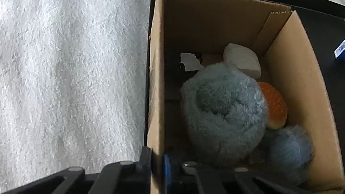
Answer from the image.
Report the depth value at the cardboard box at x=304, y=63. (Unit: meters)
0.197 m
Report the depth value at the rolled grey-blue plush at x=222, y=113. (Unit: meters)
0.189 m
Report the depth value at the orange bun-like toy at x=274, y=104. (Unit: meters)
0.218 m
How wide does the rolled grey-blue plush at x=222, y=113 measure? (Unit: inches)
2.7 in
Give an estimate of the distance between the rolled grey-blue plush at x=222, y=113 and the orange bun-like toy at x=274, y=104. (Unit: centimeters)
7.1 cm
